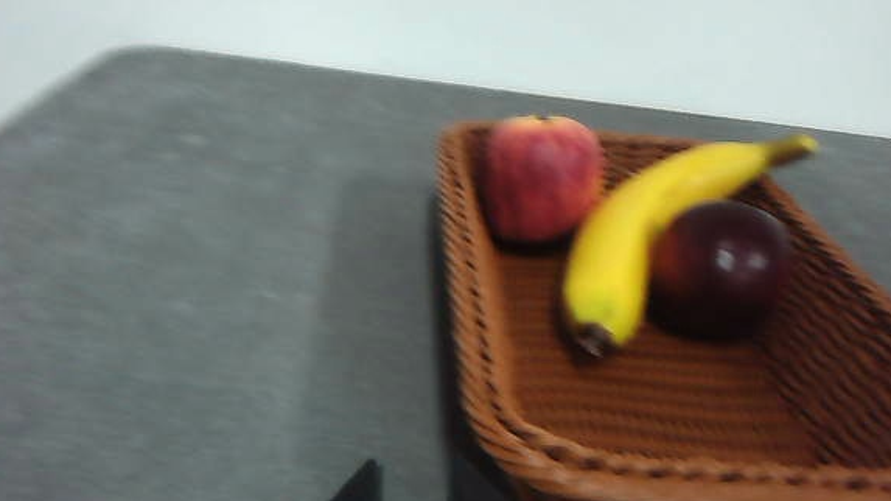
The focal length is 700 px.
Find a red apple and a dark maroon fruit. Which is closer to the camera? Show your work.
Red apple: pixel (541, 173), depth: about 37.5 cm
Dark maroon fruit: pixel (717, 266), depth: about 32.9 cm
Compare the depths: 32.9 < 37.5
Answer: dark maroon fruit
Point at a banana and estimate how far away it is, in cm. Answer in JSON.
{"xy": [638, 223], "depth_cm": 36.7}
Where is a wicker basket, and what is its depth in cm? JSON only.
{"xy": [655, 472], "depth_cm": 20.6}
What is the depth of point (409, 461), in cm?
27.9
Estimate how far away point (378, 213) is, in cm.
45.4
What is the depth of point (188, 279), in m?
0.367
